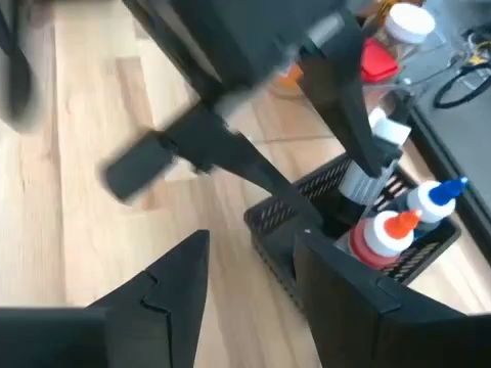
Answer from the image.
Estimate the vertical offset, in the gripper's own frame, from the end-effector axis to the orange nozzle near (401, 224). 3.8cm down.
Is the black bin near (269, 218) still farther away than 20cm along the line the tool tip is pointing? No.
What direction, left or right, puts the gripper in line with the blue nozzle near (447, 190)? Right.
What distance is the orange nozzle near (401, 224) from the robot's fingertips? 13.5cm.
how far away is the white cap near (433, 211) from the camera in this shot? 23.0cm.
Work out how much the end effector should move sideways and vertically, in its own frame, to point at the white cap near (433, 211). 13.3cm to the right; 4.2cm down.
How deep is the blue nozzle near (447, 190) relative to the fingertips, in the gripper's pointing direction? 11.1cm.
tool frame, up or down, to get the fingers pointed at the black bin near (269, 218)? Down.
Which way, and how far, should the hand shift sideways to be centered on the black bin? 2.5cm to the right.
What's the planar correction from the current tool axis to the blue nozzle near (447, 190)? 13.7cm to the right; 2.5cm down.
